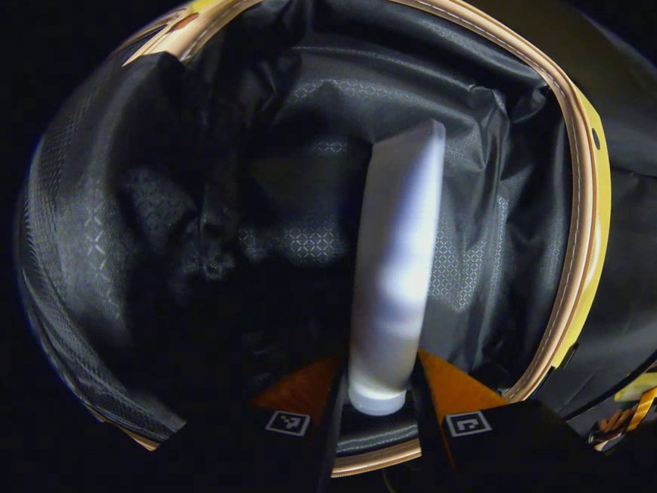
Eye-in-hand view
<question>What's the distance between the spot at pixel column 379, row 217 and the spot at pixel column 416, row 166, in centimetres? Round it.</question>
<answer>Around 3 cm, point to point.</answer>
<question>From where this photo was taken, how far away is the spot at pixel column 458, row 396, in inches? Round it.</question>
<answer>The camera is 3 in from the spot at pixel column 458, row 396.</answer>
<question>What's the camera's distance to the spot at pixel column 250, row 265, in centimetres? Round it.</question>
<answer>The depth is 12 cm.</answer>
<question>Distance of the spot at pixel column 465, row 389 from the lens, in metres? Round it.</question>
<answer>I'd say 0.08 m.</answer>
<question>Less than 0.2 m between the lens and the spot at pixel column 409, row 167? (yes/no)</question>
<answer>Yes</answer>
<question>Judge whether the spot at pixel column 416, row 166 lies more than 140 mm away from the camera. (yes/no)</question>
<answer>No</answer>
